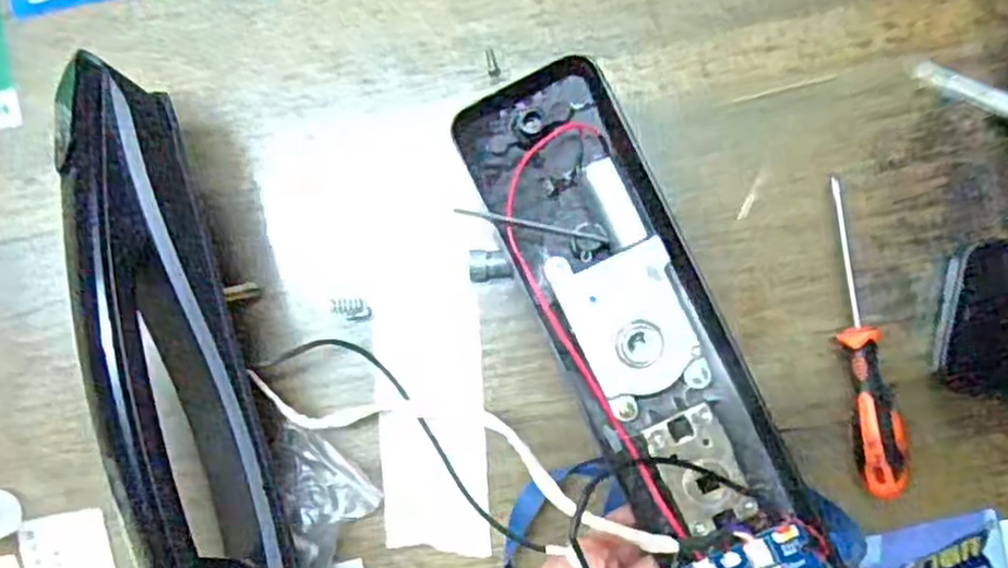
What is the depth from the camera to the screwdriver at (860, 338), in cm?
37.8
